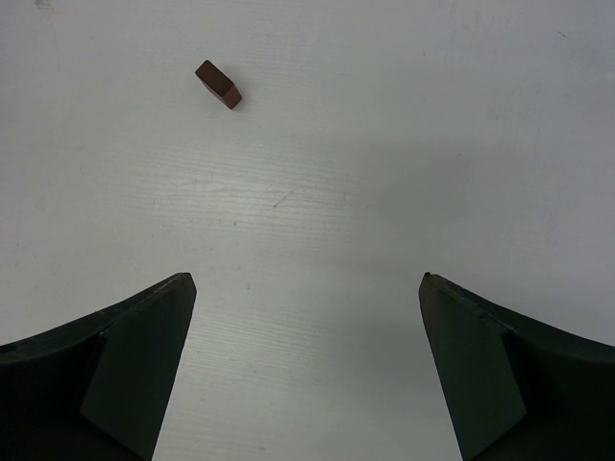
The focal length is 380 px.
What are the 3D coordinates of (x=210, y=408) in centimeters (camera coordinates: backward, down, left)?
(-30.2, 14.4, 7.5)

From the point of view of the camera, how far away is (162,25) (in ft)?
1.039

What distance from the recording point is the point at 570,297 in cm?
28.7

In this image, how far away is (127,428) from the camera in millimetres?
96

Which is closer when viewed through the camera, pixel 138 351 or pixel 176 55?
pixel 138 351

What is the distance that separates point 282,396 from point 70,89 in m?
0.311

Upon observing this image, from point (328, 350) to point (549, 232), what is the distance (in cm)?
19.4

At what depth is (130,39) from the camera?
1.043 feet

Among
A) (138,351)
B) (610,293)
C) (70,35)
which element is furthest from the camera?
(70,35)

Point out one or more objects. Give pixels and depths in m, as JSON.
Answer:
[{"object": "small loose block", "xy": [218, 84], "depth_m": 0.281}]

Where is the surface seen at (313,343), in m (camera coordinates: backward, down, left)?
(-0.299, 0.090, -0.008)

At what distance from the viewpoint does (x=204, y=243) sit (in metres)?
0.308

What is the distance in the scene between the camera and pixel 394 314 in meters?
0.296

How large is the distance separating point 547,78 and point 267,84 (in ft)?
0.728

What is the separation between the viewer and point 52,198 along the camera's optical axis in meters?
0.317

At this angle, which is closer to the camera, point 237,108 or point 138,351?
point 138,351

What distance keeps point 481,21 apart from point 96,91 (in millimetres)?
323

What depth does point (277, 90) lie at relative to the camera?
12.14 inches
